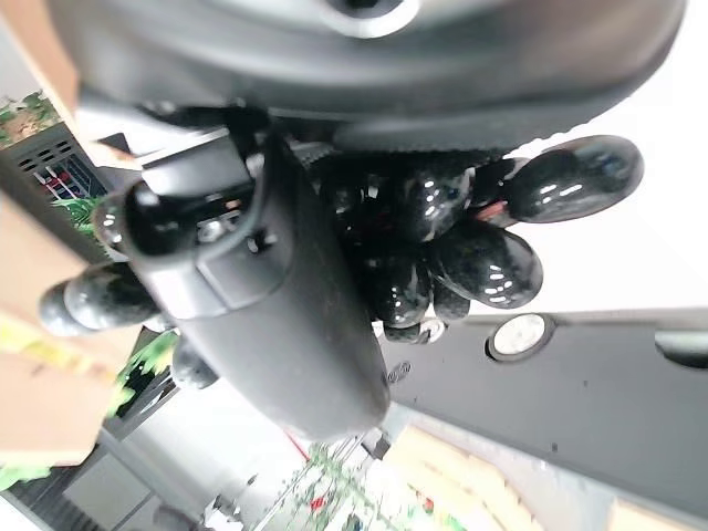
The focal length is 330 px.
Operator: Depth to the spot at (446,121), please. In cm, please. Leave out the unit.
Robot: 5.0
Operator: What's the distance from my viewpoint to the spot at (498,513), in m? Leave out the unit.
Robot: 0.760
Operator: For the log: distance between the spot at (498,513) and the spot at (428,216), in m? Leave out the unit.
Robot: 0.941
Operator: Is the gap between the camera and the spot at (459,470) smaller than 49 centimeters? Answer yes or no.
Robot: no
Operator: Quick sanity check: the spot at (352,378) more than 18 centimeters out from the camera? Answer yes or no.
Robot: no
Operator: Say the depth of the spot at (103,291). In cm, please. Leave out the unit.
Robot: 8.6
